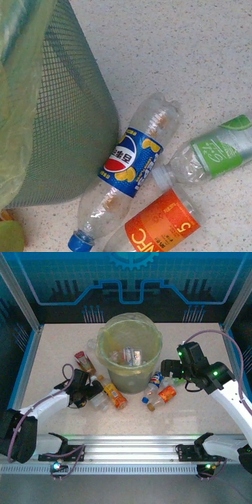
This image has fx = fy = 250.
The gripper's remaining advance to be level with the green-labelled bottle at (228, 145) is 19.7 centimetres.
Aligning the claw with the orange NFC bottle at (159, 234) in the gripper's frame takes 1.9 centimetres right and 14.7 centimetres down.
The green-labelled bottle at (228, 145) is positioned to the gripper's right.
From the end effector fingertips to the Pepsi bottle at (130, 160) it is 21.8 centimetres.
